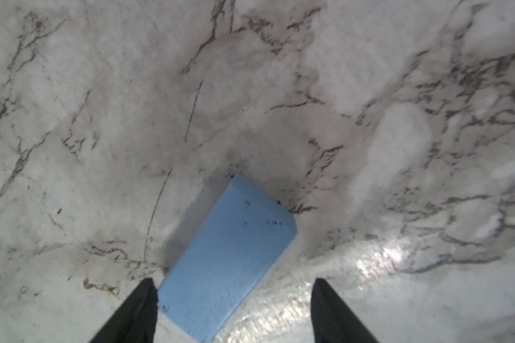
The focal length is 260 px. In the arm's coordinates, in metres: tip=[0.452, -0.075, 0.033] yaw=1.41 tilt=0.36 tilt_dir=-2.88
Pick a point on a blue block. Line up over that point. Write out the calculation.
Blue block: pixel (247, 231)
Where the gripper would land: (234, 286)
Gap right in the image ≈ 0.006 m
Gap up in the image ≈ 0.021 m
Image right, in the arm's axes = (cos(yaw), sin(yaw)) = (cos(1.41), sin(1.41)) = (0.160, 0.987)
Image up, in the arm's axes = (-sin(yaw), cos(yaw)) = (-0.987, 0.160)
Move = gap right × image right + gap up × image up = 0.006 × (0.160, 0.987) + 0.021 × (-0.987, 0.160) = (-0.020, 0.009) m
New position = tip + move = (0.452, -0.075) + (-0.020, 0.009) = (0.432, -0.066) m
Length of the move = √((-0.020)² + 0.009²) = 0.022 m
Lined up already (within 0.02 m)? 0.022 ≥ 0.02, so no
